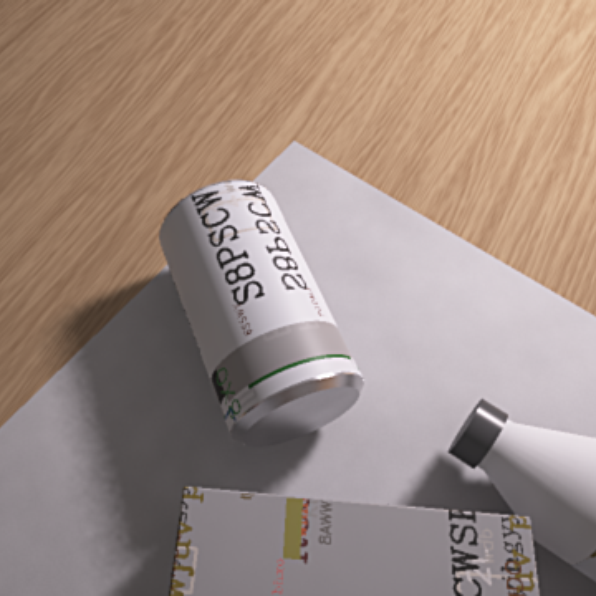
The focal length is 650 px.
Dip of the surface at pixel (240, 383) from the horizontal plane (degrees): 46
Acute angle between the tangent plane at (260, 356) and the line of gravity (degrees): 68
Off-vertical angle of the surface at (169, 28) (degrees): 90
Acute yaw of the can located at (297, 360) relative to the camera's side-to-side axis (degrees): 67
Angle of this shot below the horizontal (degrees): 60
